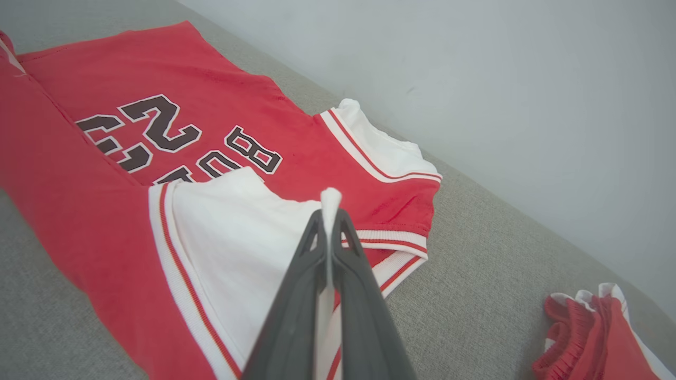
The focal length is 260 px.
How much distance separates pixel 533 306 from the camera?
221mm

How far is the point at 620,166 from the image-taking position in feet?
1.10

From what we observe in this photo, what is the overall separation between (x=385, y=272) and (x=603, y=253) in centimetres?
44.2

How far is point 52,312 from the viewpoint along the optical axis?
141 millimetres

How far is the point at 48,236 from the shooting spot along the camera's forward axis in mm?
158

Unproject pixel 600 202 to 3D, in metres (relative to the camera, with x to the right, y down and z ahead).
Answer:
(0.384, -0.010, 0.369)

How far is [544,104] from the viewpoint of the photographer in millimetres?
347

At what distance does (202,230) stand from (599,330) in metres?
0.27

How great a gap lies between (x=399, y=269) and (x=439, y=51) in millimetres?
352

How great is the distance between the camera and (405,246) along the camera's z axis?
0.649 ft

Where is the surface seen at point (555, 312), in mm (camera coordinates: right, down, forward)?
(182, 87, 213)

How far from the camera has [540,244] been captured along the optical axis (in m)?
0.28

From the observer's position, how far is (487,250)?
246mm

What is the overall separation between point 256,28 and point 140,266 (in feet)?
1.85

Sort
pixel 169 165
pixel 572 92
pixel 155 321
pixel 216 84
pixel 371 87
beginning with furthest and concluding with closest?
pixel 371 87
pixel 572 92
pixel 216 84
pixel 169 165
pixel 155 321

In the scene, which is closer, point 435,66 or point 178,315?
point 178,315

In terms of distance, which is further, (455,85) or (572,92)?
(455,85)

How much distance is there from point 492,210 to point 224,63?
357mm

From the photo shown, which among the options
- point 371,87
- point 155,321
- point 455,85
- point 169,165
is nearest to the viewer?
point 155,321

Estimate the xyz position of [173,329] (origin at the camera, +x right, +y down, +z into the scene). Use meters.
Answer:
(-0.092, 0.067, 0.142)

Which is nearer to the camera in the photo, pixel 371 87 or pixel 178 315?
pixel 178 315

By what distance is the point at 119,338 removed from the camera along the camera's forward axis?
0.14 m

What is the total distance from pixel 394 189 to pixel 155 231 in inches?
7.36
